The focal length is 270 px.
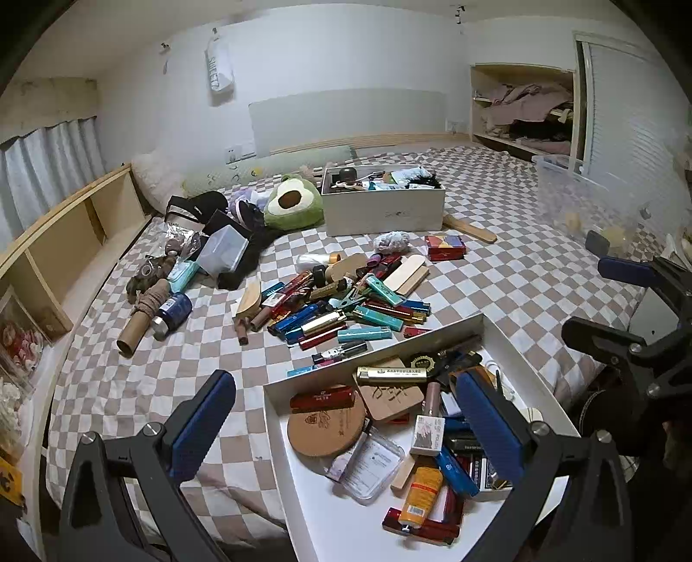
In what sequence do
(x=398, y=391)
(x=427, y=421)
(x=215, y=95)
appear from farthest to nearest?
(x=215, y=95)
(x=398, y=391)
(x=427, y=421)

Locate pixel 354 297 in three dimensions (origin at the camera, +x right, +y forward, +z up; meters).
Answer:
(0.017, 0.446, -0.001)

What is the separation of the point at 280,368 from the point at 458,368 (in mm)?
243

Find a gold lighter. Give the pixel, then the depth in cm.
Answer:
[392,375], 28.7 cm

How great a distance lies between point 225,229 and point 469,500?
2.111 ft

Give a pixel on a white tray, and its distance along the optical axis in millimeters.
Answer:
(303,484), 235 millimeters

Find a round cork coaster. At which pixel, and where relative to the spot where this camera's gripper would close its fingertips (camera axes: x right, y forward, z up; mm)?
(327, 426), offset (-17, 131, -105)

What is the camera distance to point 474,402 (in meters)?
0.09

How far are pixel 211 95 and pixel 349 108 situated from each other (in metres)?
0.74

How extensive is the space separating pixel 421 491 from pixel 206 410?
226 mm

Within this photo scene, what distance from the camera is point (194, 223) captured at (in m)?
0.67

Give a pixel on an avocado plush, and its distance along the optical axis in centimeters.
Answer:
[294, 200], 66.9 centimeters

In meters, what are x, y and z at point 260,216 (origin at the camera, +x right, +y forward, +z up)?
(-0.231, 0.692, 0.222)

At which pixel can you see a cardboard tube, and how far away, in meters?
(139, 324), 0.402 meters

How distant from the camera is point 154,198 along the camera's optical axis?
34.51 inches

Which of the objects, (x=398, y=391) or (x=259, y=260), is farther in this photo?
(x=259, y=260)

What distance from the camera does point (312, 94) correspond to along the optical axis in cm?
107.6

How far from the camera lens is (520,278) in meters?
0.45

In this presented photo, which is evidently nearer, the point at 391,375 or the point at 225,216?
the point at 391,375

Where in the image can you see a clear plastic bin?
(575, 198)

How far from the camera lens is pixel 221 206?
2.454 feet

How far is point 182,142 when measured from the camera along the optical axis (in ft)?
3.31

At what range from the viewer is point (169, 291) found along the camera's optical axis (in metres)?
0.52
